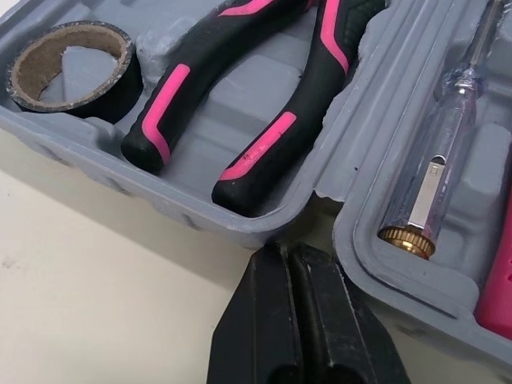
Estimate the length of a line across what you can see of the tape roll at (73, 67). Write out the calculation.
Actual span ≈ 4.2 cm
Opposite edges: (15, 59), (141, 77)
Span in pixels = √((141 − 15)² + (77 − 59)²) = 127 px
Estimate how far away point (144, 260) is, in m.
0.104
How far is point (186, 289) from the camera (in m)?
0.100
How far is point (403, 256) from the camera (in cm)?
7.9
